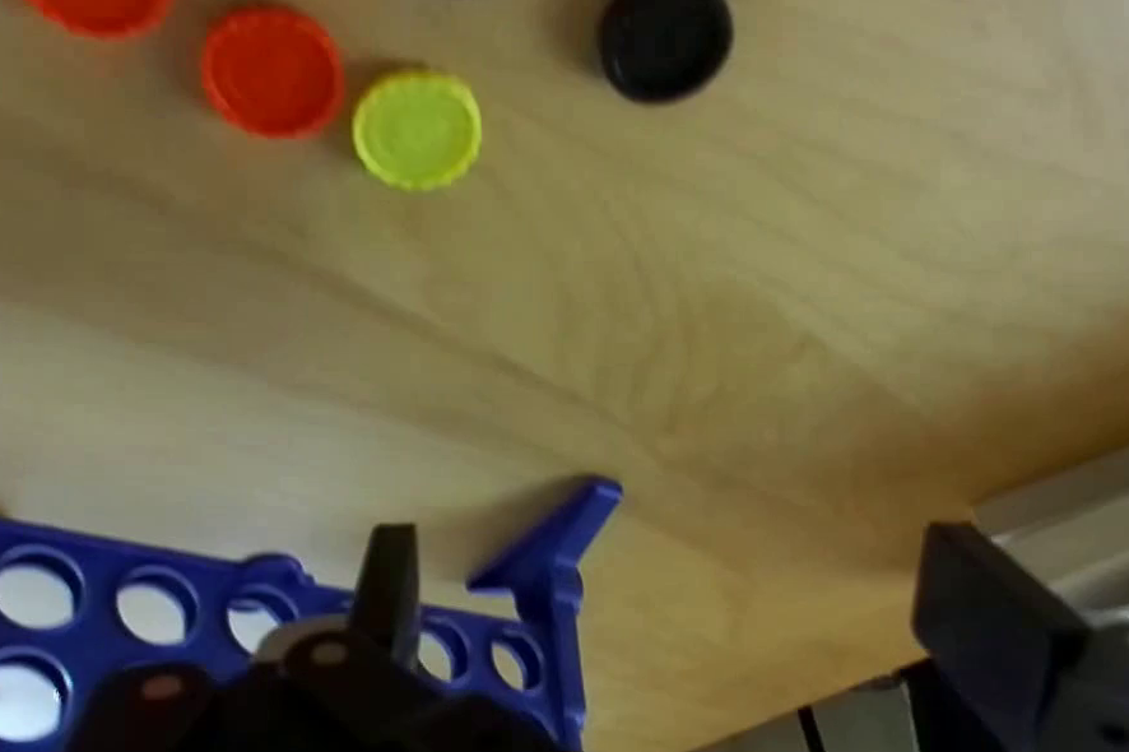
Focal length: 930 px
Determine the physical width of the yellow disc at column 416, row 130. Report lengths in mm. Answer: My estimate is 32 millimeters.
